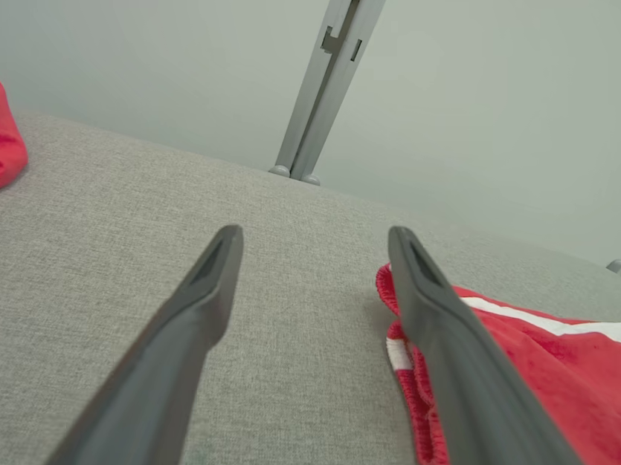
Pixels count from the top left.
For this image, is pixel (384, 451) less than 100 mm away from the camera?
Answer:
no
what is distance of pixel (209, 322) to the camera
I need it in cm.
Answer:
7.9 cm
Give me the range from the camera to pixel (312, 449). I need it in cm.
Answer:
17.8 cm
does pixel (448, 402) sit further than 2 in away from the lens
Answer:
yes
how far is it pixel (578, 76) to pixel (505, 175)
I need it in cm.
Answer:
22.3 cm
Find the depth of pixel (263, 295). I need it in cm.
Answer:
24.0 cm
